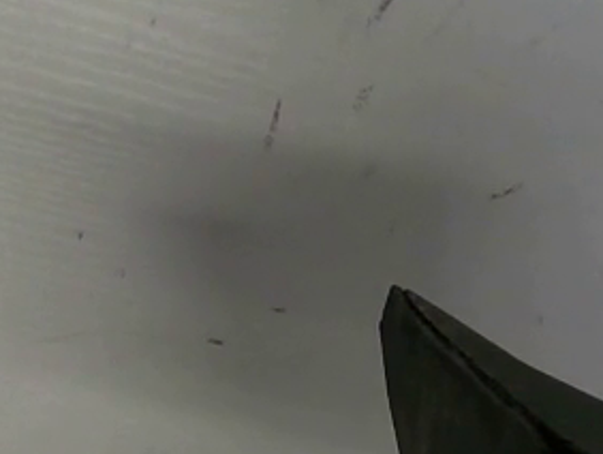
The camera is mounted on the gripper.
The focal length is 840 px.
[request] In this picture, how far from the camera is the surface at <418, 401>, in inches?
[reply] Approximately 5.2 in
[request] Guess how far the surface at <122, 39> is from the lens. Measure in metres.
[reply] Approximately 0.218 m
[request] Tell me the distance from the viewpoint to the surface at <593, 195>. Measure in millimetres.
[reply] Approximately 232 mm
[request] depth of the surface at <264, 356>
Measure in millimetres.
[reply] Approximately 253 mm
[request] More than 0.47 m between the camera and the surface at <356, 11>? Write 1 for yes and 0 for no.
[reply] 0
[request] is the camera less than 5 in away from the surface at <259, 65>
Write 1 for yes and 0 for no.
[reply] 0
